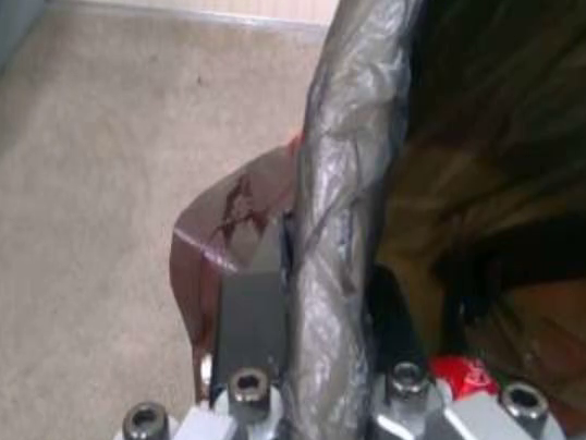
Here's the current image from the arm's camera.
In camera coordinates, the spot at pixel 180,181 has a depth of 0.682m.
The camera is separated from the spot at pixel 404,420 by 0.097m.
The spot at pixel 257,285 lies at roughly 0.129m from the camera.
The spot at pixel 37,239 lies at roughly 0.590m from the camera.
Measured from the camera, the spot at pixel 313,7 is 0.983m away.
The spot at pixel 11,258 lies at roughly 0.566m from the camera.
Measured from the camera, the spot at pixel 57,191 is 0.644m away.
